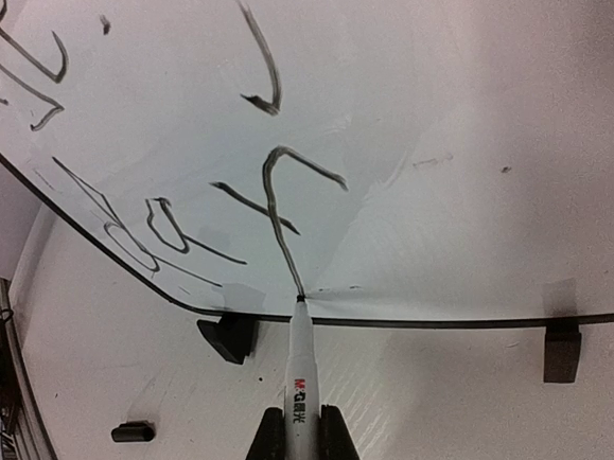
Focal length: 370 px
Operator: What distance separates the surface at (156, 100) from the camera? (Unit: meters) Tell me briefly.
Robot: The camera sees the surface at (156, 100) at a depth of 0.073 m.
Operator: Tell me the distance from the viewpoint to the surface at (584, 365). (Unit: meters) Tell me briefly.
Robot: The camera sees the surface at (584, 365) at a depth of 0.108 m.
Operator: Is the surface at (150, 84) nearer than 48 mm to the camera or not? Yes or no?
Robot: no
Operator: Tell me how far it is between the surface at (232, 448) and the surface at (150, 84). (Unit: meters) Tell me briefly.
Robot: As the crow flies, the surface at (232, 448) to the surface at (150, 84) is 0.185 m.
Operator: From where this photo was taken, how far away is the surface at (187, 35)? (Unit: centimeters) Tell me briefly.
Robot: From the lens, the surface at (187, 35) is about 5.8 cm away.
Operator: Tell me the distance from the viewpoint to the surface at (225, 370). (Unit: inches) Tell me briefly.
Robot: From where the picture was taken, the surface at (225, 370) is about 7.7 in away.
